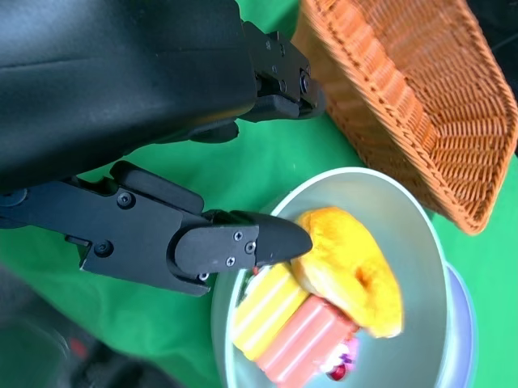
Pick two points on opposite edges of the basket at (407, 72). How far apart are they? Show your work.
Actual span ≈ 18.8 cm
Edges: (347, 138), (496, 62)
Span in pixels = √((496 - 347)² + (138 - 62)²) = 167 px
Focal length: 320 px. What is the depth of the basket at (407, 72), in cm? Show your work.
Distance = focal length · actual span / span in pixels = 320 · 18.8 / 167 = 36.0 cm
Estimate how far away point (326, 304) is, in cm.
20.7
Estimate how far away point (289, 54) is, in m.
0.145
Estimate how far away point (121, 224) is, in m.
0.097
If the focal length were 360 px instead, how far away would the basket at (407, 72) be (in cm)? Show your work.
Distance = focal length · actual span / span in pixels = 360 · 18.8 / 167 = 40.5 cm
